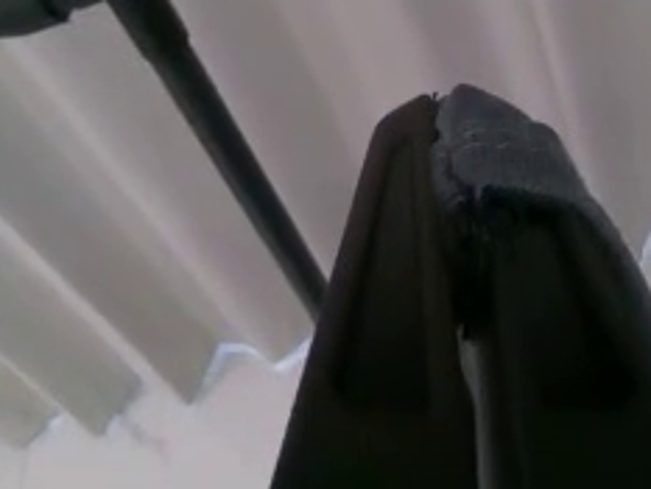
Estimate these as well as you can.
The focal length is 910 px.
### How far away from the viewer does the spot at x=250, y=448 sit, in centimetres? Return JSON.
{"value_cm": 155.1}

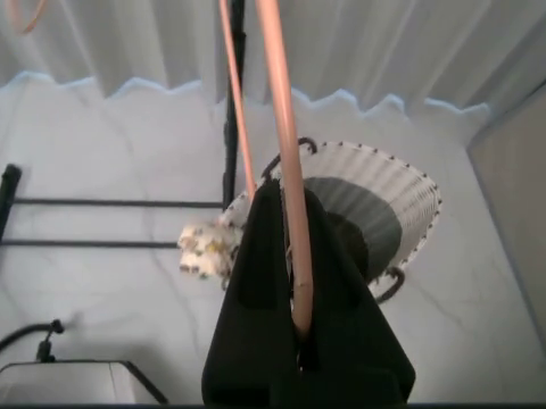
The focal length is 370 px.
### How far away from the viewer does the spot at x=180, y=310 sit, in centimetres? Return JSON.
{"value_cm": 106.2}

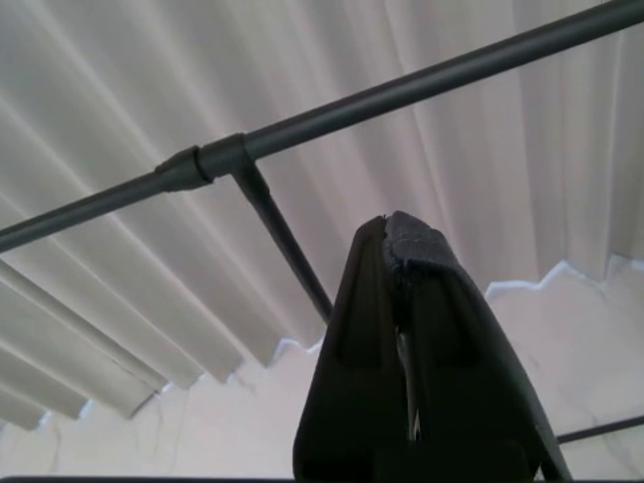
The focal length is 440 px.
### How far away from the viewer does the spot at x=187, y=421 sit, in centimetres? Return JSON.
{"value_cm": 157.8}

